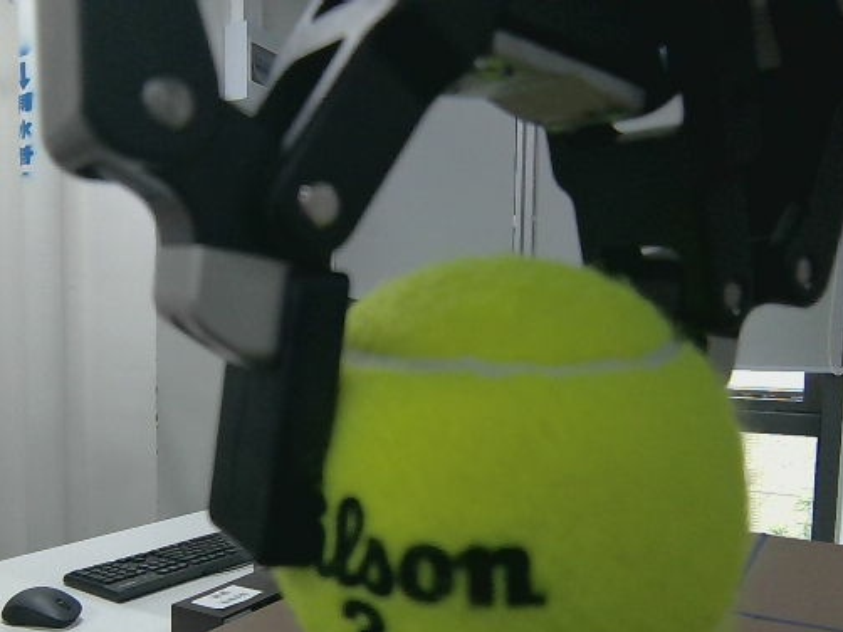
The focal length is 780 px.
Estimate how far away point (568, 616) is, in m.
0.097
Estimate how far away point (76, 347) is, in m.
2.512
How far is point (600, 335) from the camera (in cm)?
10.4
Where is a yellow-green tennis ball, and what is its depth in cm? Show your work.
Pixel: (524, 575)
Edge pixels: (329, 450), (741, 563)
Apparent span = sqrt((741 - 329)^2 + (563 - 450)^2) = 427 px
True span ≈ 5.7 cm
Distance from the camera = focal length * true span / apparent span = 780 * 5.7 / 427 = 10.4 cm
